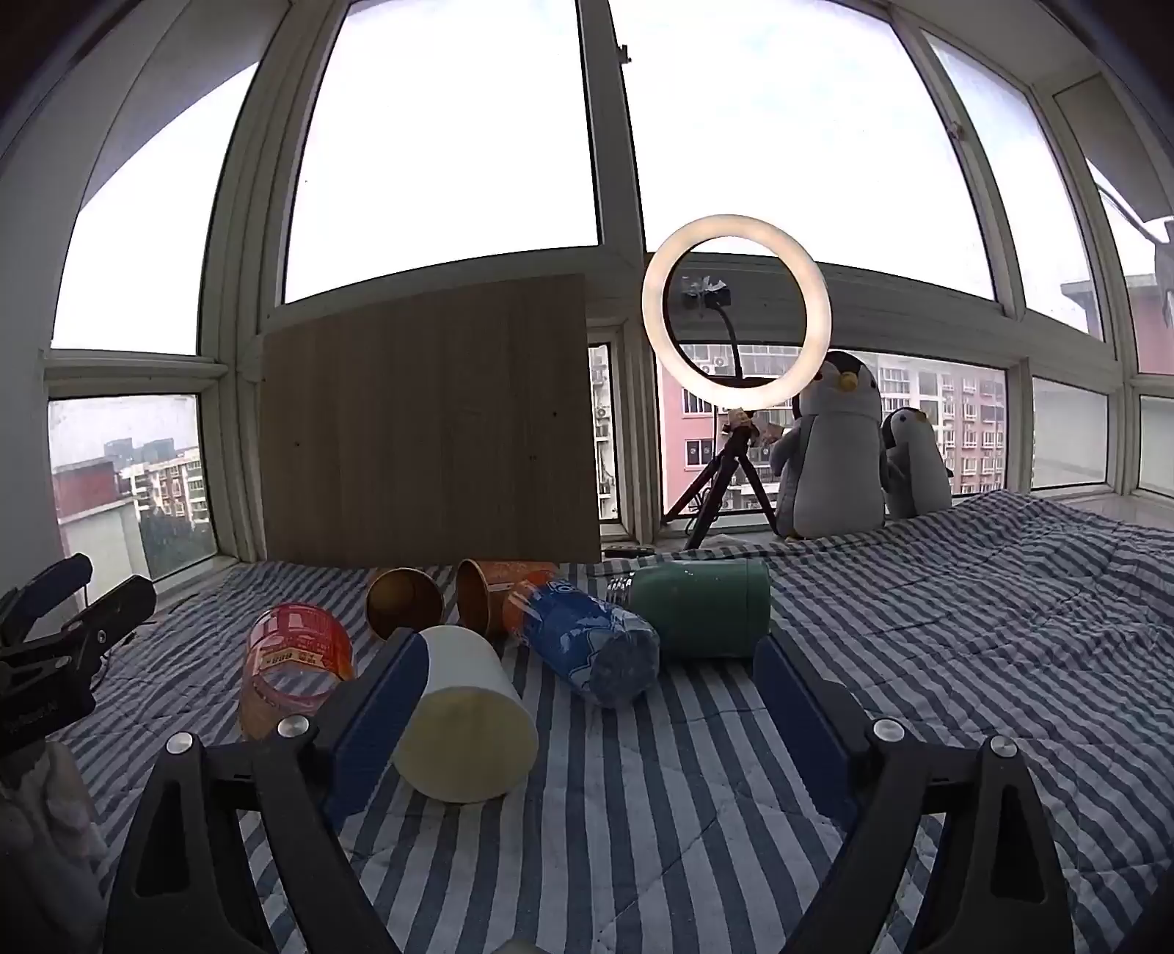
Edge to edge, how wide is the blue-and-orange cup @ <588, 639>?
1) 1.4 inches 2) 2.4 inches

2

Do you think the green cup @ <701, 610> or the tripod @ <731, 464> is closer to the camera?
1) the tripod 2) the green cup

2

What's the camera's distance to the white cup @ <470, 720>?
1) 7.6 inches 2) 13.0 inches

1

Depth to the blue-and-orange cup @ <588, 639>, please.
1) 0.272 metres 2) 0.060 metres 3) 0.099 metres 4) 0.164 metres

1

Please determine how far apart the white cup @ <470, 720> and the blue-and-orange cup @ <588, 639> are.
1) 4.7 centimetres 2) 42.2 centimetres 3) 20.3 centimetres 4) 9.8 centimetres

4

